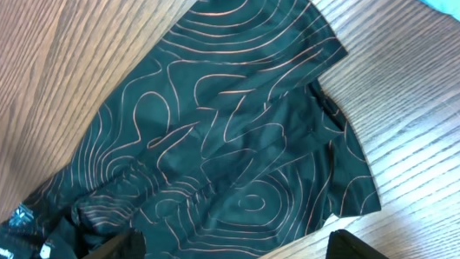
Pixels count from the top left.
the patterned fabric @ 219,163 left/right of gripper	left
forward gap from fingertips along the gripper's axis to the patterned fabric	18.2 centimetres
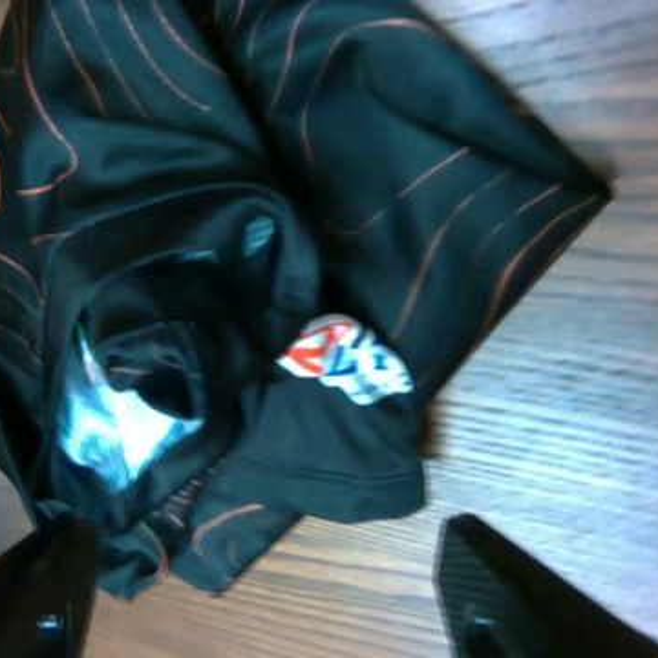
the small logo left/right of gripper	right
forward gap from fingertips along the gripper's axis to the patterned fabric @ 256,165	8.5 centimetres
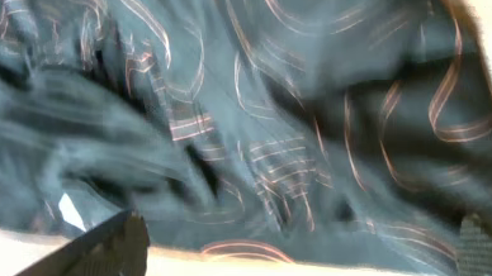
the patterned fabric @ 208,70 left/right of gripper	left
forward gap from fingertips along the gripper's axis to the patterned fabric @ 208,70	14.5 centimetres
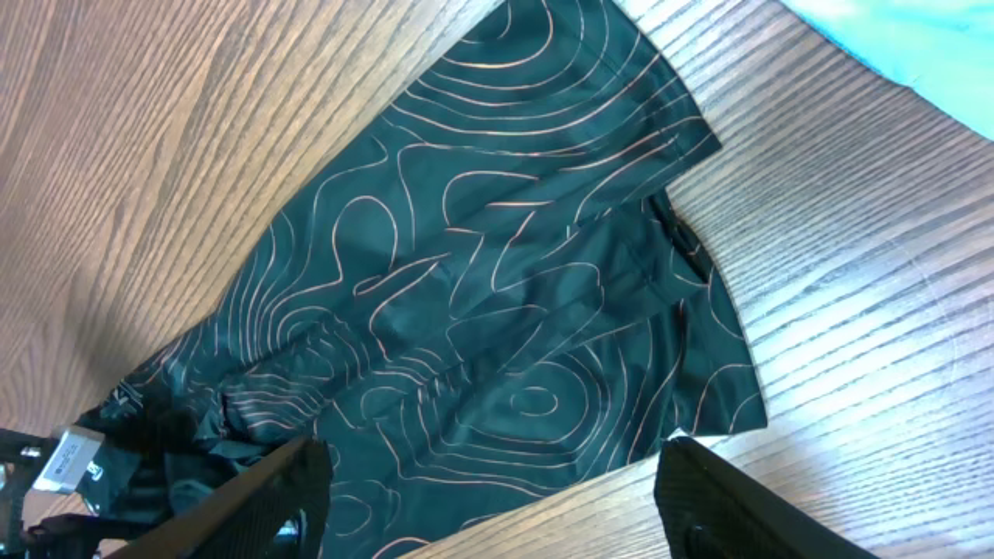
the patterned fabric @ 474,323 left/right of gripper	left
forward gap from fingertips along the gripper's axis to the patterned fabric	18.2 centimetres
